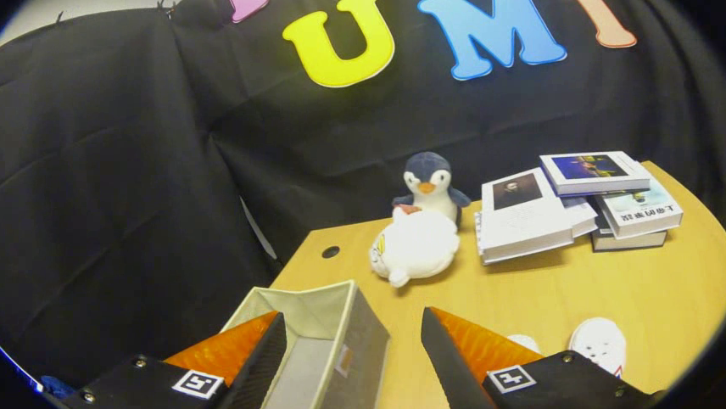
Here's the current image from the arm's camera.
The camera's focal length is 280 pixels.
(1) Estimate the distance from the camera to the surface at 500,252. Answer in cm.
Solution: About 42.7 cm from the camera.
(2) Give me the depth of the surface at 306,203. Answer in cm.
Solution: Depth: 98.6 cm.
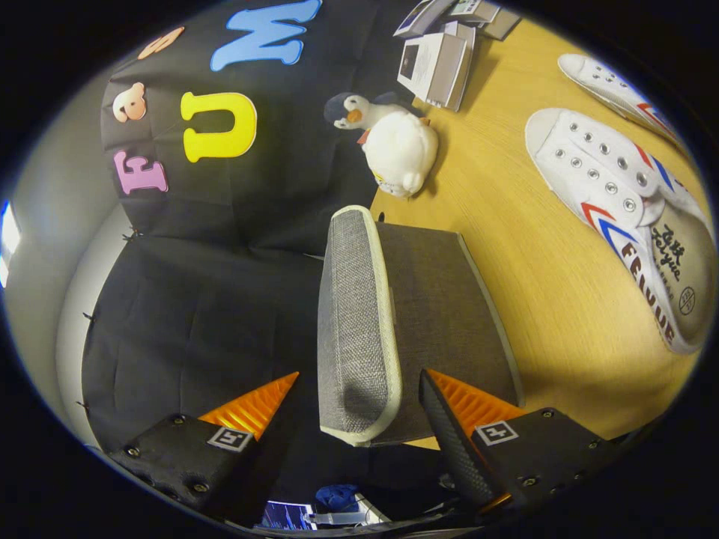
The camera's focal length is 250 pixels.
(3) Estimate the distance from the camera to the wooden table at 547,299. Answer in cm.
Solution: About 18.0 cm from the camera.
(4) Give me the depth of the grey fabric storage box at 450,307. Answer in cm.
Solution: Depth: 21.6 cm.
